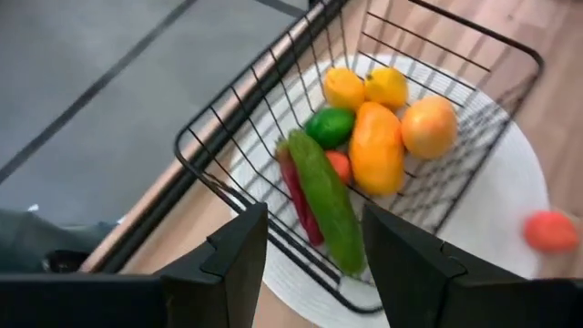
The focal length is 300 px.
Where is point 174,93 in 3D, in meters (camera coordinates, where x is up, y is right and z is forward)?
(0.372, -0.605, 1.492)

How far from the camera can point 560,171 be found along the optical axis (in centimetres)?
34.8

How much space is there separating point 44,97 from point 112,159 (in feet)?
2.027

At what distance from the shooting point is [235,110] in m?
0.411

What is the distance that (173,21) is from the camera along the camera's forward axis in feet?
5.575

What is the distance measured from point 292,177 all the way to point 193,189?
13.7 cm

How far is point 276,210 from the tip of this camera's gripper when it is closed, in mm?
254

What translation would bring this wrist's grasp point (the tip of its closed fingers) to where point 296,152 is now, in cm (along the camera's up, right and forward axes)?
(3.5, -0.7, 21.9)

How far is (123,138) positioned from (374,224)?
5.166ft

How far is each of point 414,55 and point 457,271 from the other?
43.9cm

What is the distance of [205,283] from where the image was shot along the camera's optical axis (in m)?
0.052

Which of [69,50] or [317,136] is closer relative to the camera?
[317,136]

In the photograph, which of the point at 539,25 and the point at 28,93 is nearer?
the point at 539,25

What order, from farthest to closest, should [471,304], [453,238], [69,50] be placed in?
[69,50] > [453,238] > [471,304]

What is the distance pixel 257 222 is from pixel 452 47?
0.465m

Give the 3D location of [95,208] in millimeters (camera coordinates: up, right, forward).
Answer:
(-182, -871, 1283)

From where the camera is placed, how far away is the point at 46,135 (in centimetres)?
146.2

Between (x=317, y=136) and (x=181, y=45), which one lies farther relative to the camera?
(x=181, y=45)

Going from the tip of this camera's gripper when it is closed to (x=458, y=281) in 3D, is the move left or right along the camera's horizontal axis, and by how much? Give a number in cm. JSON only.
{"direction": "right", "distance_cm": 2.2}

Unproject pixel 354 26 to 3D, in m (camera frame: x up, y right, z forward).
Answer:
(0.220, 0.096, 0.462)

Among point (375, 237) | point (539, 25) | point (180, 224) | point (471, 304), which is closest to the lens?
point (471, 304)

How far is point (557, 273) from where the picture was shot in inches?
12.04

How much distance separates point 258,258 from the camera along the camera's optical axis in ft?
0.289

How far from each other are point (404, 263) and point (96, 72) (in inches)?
77.00

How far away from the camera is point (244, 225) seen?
0.277 ft

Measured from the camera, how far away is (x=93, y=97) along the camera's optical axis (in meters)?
1.529

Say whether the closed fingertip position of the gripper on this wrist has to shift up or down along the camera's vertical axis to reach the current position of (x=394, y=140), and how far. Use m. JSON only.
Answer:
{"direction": "up", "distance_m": 0.048}
